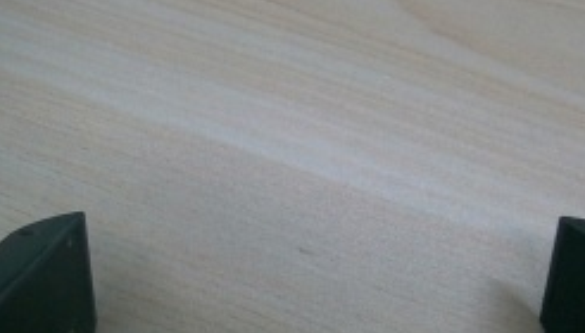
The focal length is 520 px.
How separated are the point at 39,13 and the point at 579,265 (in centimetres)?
14.1

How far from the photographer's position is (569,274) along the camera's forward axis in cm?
8.3

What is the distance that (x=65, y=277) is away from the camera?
0.076 m

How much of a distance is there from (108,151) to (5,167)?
0.077 ft

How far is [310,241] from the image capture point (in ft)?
0.359

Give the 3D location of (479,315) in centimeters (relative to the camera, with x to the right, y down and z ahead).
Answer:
(3.7, 3.0, 10.3)

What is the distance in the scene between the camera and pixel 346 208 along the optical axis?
0.114m

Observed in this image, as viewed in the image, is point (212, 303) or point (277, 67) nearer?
point (212, 303)

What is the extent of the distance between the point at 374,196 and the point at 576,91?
61 mm

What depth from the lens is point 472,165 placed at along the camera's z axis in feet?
0.396

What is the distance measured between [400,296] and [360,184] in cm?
2.7

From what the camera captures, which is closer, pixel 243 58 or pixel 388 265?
pixel 388 265

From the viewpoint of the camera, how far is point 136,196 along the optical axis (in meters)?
0.113

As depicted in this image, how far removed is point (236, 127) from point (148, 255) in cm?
3.7

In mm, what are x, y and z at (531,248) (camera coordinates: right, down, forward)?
(51, 18, 110)

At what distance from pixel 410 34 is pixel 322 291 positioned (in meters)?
0.075

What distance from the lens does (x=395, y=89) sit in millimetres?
132

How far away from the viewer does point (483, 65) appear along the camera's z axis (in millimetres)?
137

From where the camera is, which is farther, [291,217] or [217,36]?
[217,36]

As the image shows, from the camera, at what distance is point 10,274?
0.216 feet

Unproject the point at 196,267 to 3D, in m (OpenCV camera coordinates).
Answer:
(-0.020, 0.021, 0.105)
